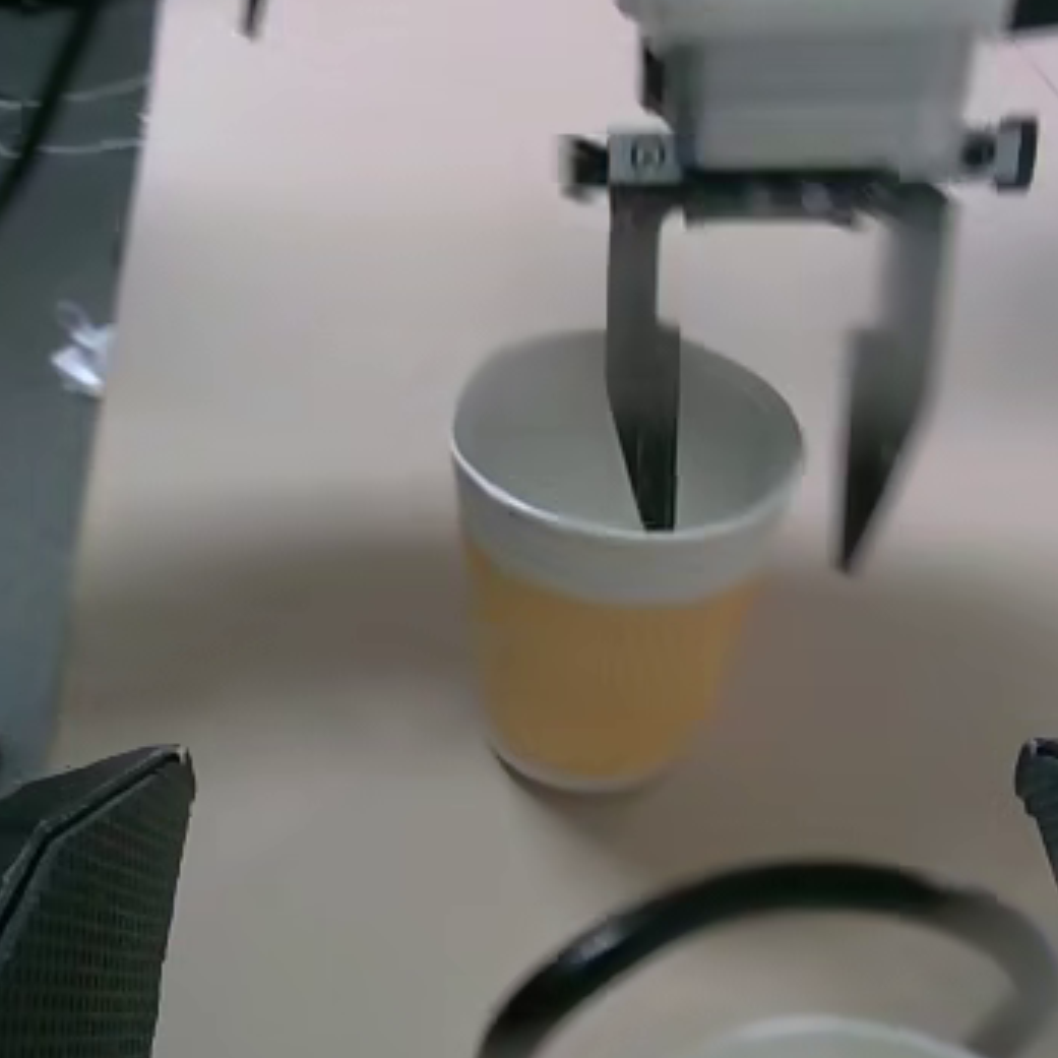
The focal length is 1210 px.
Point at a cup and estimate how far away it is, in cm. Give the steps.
Position in the image: (608, 623)
Edges: (468, 562), (766, 562)
Apparent span = 766 - 468 = 298 px
Real span ~ 6.1 cm
Distance = focal length * real span / apparent span = 1210 * 6.1 / 298 = 24.8 cm
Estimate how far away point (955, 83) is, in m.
0.185
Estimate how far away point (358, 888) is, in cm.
27.5
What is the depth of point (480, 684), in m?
0.293
